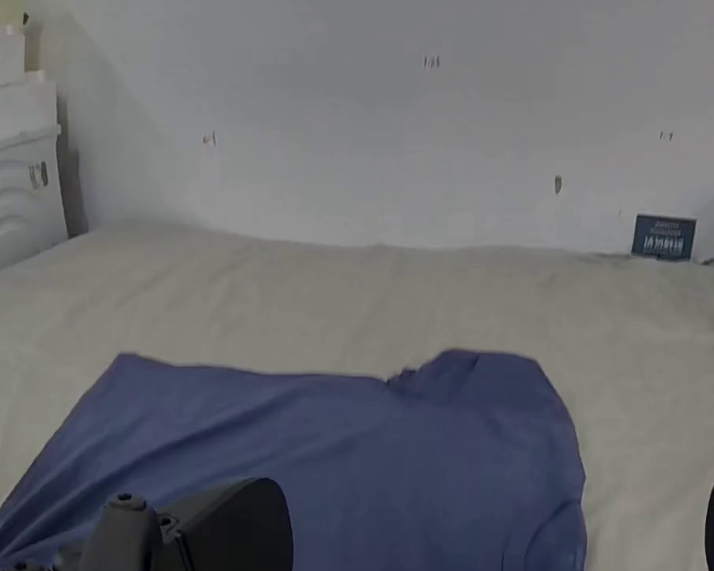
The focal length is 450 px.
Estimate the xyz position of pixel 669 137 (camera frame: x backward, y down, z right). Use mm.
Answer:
(-885, -382, 758)

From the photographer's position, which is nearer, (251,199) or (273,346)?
(273,346)

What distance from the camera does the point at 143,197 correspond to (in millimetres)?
1417

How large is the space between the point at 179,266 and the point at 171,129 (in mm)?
512

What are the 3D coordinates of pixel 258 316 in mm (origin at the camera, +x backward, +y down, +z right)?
(-804, 54, -177)

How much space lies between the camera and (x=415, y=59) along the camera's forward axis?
1.017m

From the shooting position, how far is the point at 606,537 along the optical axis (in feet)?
1.087

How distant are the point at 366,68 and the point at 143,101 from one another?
0.751 meters

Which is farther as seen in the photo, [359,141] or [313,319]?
[359,141]

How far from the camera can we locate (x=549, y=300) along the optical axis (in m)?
0.787

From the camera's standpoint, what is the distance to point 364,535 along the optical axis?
0.385m

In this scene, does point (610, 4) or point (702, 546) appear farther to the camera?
point (610, 4)

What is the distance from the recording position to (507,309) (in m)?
0.775

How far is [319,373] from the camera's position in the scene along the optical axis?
24.67 inches

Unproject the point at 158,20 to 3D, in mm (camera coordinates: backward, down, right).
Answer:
(-1183, -771, -673)

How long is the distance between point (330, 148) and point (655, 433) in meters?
1.008

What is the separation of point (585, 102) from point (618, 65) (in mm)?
129

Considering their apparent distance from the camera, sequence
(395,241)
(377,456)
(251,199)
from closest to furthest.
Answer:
(377,456) → (395,241) → (251,199)

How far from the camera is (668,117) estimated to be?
86.9 cm

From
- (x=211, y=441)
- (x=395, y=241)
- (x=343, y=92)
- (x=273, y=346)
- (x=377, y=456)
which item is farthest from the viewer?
(x=395, y=241)

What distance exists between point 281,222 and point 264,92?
36.2 cm

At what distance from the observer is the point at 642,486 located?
0.369 meters

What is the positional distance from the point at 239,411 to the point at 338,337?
0.226 m
